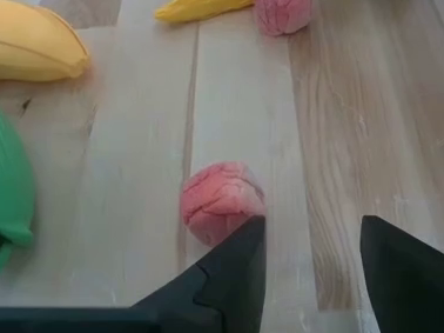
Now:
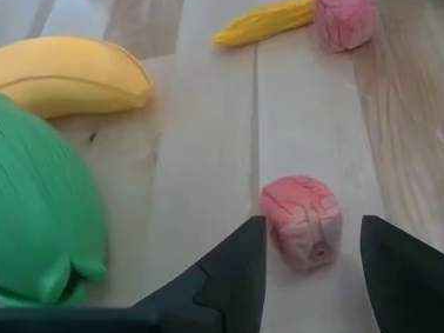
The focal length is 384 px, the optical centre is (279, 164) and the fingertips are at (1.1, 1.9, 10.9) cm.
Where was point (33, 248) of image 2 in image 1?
out of view
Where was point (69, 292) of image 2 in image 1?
out of view
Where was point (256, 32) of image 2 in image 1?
[199, 10]
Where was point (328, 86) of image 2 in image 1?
[264, 68]
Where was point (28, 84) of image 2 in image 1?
out of view
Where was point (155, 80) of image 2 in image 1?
[92, 51]
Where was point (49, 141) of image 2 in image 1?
out of view
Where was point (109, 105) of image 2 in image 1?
[42, 73]
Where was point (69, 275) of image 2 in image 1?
out of view
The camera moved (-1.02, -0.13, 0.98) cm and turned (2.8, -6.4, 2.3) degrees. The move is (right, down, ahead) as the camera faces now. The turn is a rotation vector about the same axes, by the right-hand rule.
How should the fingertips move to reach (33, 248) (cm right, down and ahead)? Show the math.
In image 1: out of view, so can't triangulate
Depth by eye ≈ 11.0 cm
Right of the camera = (x - centre x) * depth / focal length = (33 - 279) * 11.0 / 384 = -7.0 cm
Down from the camera = (y - centre y) * depth / focal length = (248 - 164) * 11.0 / 384 = 2.4 cm
Offset = (right, down, depth) - fingertips = (-7.0, 2.4, 11.0) - (1.1, 1.9, 10.9) = (-8.1, 0.5, 0.1) cm
Between the fingers? no
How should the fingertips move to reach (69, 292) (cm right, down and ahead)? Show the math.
In image 1: out of view, so can't triangulate
Depth by eye ≈ 11.4 cm
Right of the camera = (x - centre x) * depth / focal length = (69 - 279) * 11.4 / 384 = -6.2 cm
Down from the camera = (y - centre y) * depth / focal length = (292 - 164) * 11.4 / 384 = 3.8 cm
Offset = (right, down, depth) - fingertips = (-6.2, 3.8, 11.4) - (1.1, 1.9, 10.9) = (-7.3, 1.9, 0.5) cm
Between the fingers? no
